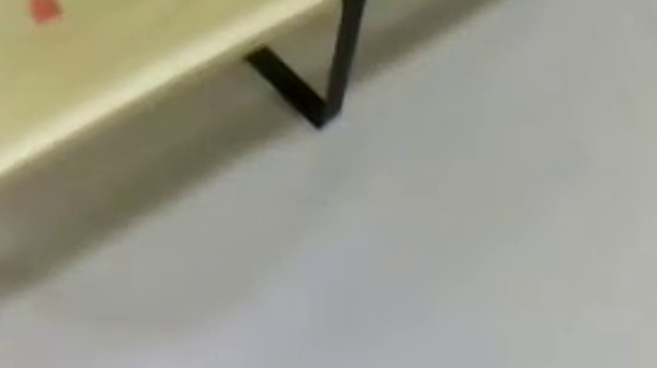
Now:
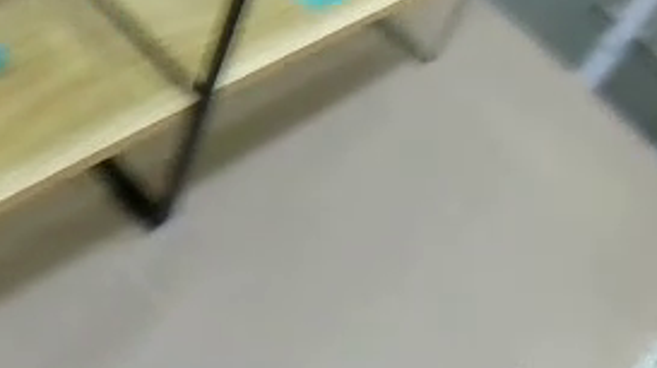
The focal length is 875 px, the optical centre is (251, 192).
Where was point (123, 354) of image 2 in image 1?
[288, 252]
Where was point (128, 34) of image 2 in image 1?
out of view
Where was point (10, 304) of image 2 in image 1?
[172, 205]
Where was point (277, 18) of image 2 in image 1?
out of view
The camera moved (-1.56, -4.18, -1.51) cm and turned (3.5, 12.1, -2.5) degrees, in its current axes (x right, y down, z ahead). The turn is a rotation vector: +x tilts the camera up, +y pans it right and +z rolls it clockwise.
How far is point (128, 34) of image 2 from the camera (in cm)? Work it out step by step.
Match in image 1: out of view, so can't triangulate
Depth by eye ~ 65.0 cm
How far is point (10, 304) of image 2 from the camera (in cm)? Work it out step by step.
Match in image 1: (172, 205)
Lens distortion: too large to triangulate
Depth by eye ~ 66.7 cm
